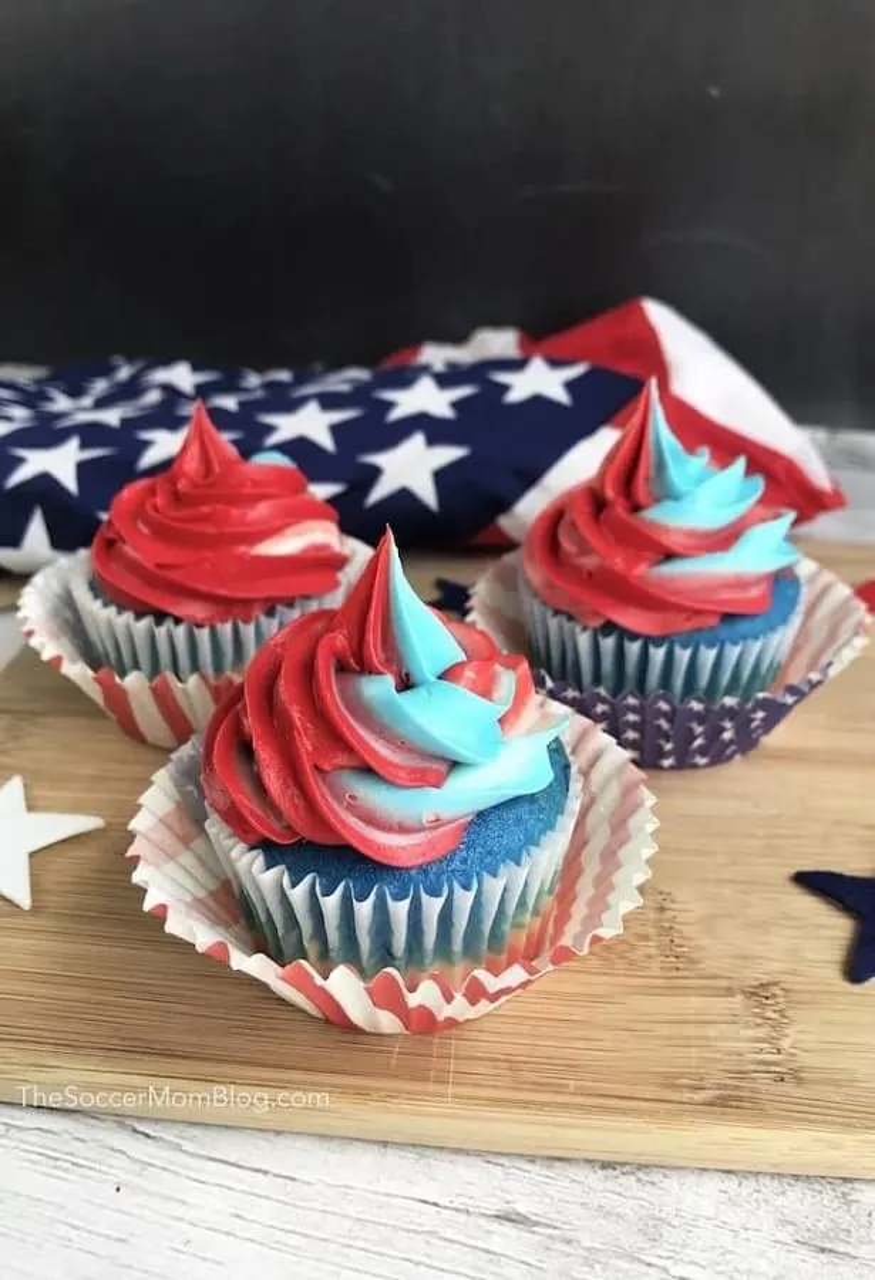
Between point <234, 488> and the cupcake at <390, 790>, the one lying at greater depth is point <234, 488>.
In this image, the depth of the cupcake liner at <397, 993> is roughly 12.9 inches.
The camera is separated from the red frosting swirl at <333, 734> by 13.0 inches.
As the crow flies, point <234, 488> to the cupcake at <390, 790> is 4.4 inches.
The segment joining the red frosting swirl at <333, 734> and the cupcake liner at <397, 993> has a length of 1.8 inches.
